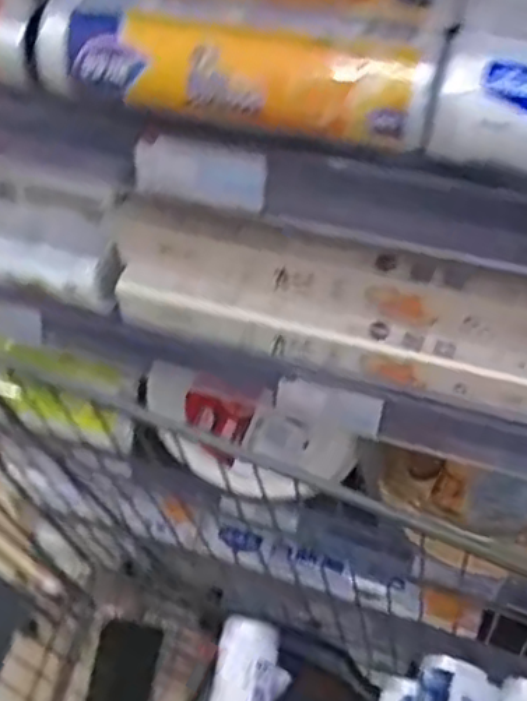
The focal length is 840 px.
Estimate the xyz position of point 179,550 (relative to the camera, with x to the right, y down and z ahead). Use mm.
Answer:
(-91, 215, 912)

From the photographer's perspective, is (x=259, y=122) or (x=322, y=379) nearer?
(x=259, y=122)

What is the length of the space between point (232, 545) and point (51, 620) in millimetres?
203

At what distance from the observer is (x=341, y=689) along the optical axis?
827 mm

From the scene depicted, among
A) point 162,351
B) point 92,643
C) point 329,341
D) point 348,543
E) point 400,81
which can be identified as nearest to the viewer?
point 400,81

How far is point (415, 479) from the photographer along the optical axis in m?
0.727

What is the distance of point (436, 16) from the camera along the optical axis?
0.378m

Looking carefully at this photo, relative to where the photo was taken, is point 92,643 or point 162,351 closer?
point 162,351

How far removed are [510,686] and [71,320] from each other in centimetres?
49.2

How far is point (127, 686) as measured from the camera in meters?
0.854

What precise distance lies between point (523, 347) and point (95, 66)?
0.307 metres

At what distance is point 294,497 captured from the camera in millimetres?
752

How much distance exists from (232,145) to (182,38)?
60mm

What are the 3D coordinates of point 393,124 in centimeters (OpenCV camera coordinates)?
(6.0, -10.6, 39.4)

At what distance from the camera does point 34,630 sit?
0.830 meters

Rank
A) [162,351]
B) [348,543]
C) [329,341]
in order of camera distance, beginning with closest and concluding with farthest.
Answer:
[329,341]
[162,351]
[348,543]

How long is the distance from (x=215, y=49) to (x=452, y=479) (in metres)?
0.447

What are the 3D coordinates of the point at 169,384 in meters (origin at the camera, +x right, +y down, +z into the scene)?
(-0.075, 0.027, 0.668)

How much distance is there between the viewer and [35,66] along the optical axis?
44.7 cm

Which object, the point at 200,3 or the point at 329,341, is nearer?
the point at 200,3

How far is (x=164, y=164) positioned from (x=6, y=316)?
0.268 meters

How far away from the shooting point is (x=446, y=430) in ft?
1.932

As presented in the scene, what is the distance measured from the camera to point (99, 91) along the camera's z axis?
1.472 feet
